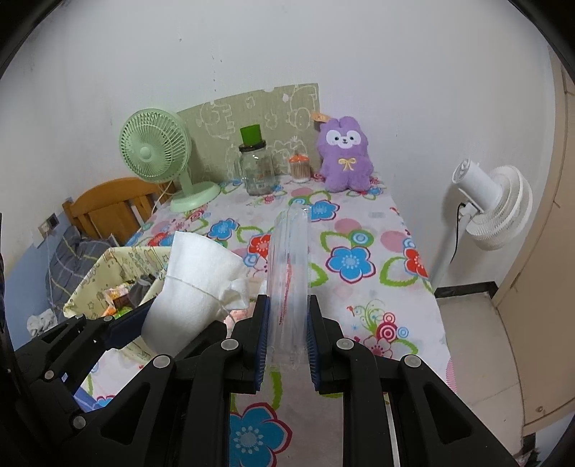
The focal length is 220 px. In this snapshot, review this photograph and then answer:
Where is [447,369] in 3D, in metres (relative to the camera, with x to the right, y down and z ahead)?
(0.194, 0.148, 0.182)

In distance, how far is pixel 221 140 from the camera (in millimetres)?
635

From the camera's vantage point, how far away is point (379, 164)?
0.62 metres

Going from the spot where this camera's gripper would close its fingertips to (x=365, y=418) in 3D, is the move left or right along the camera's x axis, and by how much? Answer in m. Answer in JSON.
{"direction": "right", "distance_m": 0.020}

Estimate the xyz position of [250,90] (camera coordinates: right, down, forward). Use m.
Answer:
(-0.104, -0.454, 0.526)

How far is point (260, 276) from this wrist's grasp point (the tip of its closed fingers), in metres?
0.23

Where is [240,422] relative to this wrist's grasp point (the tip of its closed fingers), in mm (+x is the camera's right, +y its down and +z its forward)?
(-50, 157, 53)

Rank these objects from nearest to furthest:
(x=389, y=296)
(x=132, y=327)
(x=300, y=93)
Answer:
(x=132, y=327) < (x=389, y=296) < (x=300, y=93)

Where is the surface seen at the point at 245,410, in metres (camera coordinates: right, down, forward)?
(-0.045, 0.183, 0.194)

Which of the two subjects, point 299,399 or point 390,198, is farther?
point 390,198

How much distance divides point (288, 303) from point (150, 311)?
90mm

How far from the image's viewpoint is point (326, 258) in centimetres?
36.7

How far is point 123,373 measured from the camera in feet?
0.74

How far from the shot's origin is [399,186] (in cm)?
65.2

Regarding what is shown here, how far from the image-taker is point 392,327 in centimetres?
24.7

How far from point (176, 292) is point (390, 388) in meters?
0.12

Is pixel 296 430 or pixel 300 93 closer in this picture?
pixel 296 430

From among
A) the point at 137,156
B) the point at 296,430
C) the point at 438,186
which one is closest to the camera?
the point at 296,430

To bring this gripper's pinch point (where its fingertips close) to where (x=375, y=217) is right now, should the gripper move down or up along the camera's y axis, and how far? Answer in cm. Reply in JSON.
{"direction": "up", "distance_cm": 9.5}

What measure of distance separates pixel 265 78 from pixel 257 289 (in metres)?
0.57

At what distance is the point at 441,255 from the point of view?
0.80 metres

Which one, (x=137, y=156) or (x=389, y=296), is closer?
(x=389, y=296)

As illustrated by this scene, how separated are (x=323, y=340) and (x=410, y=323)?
0.23 meters

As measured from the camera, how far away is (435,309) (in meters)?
0.25

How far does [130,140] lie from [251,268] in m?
0.46

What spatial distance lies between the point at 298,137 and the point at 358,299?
1.689ft

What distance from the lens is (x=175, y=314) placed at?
0.12m
